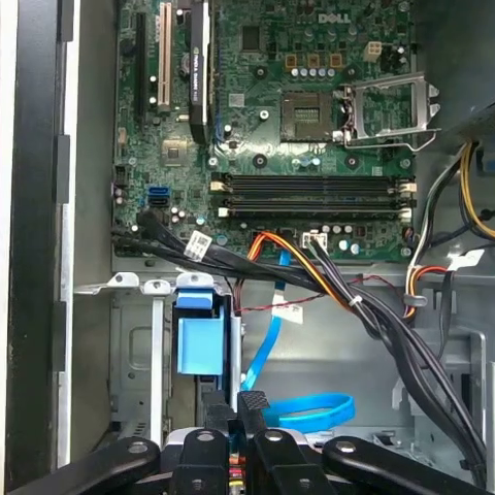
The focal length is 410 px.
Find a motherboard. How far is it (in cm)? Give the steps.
Position in the image: (236, 119)
Edge pixels: (117, 125), (393, 131)
Size in the image = √((393 - 117)² + (131 - 125)²) = 276 px
True size ≈ 22.2 cm
Depth = focal length × true size / size in the image = 410 × 22.2 / 276 = 33.0 cm
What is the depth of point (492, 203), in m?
0.34
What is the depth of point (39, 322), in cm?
17.9
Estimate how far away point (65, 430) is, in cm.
18.3
